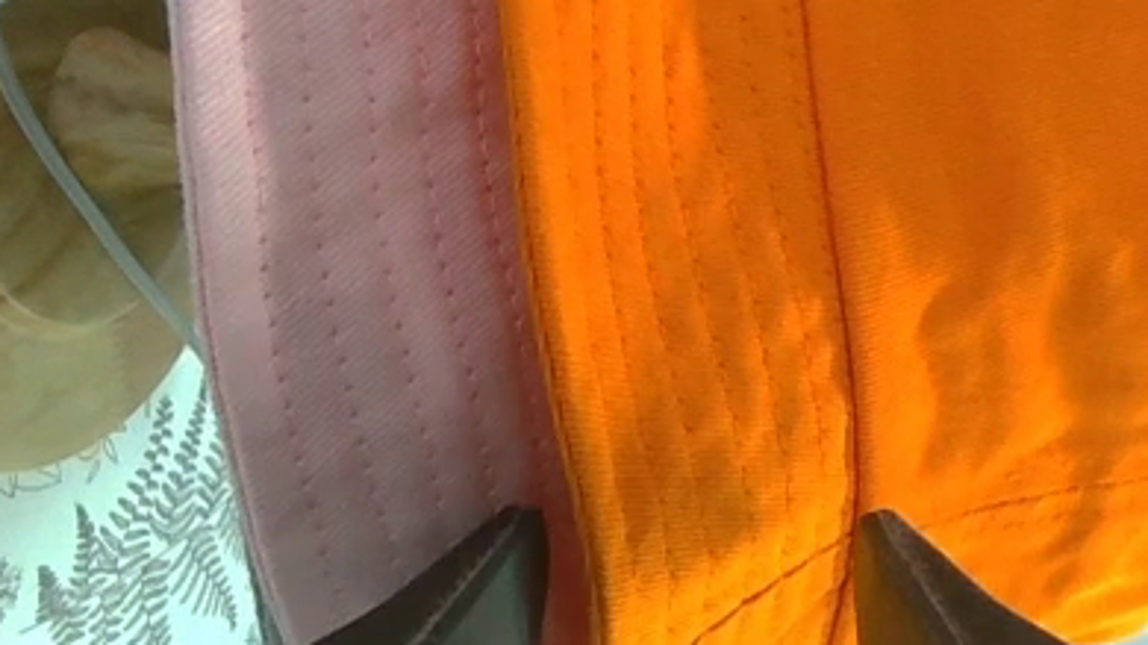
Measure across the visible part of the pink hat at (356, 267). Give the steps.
True size ~ 3.5 cm
Opposite edges: (198, 283), (518, 252)
Apparent size = sqrt((518 - 198)**2 + (283 - 252)**2) = 321 px
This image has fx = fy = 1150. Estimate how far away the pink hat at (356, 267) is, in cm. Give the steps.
Depth = focal length * true size / apparent size = 1150 * 3.5 / 321 = 12.5 cm
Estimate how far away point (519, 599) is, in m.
0.13
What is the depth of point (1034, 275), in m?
0.16
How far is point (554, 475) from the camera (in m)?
0.14
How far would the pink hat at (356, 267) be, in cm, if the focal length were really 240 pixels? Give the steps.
Depth = focal length * true size / apparent size = 240 * 3.5 / 321 = 2.6 cm
